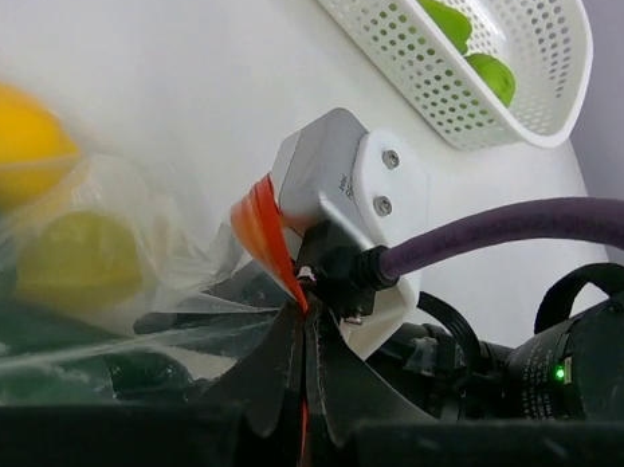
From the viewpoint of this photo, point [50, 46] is 32 centimetres away.
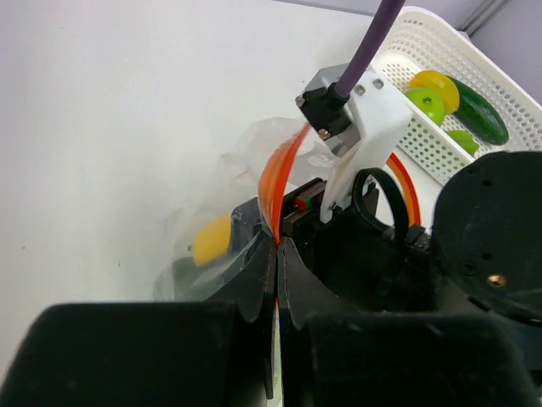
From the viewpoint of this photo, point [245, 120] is 45 centimetres away.
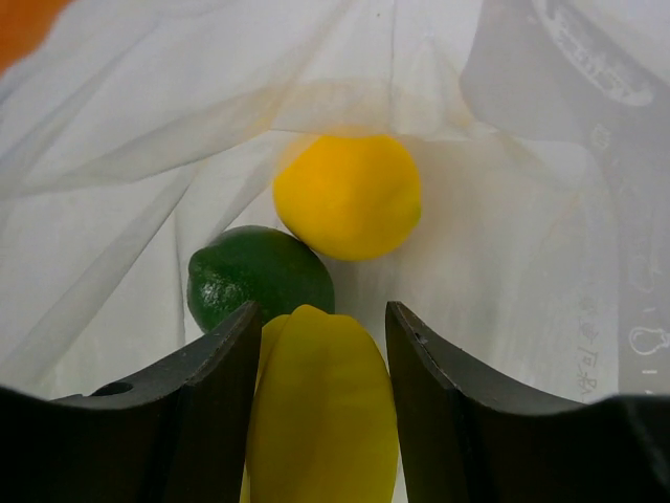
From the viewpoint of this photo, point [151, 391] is 7 centimetres away.
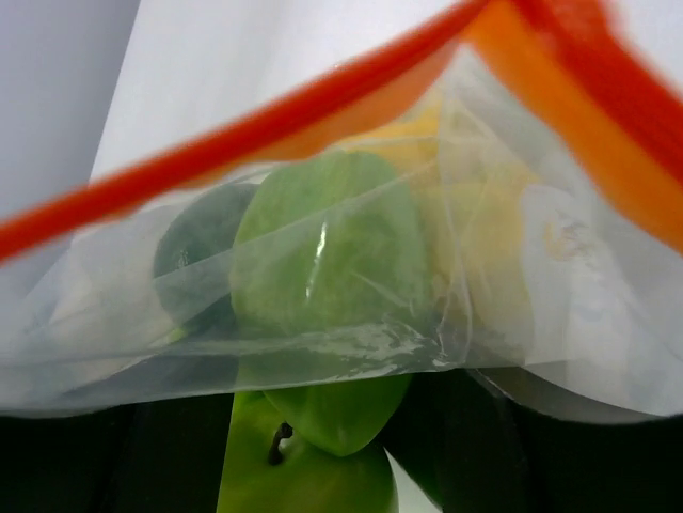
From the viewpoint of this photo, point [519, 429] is 6 centimetres away.
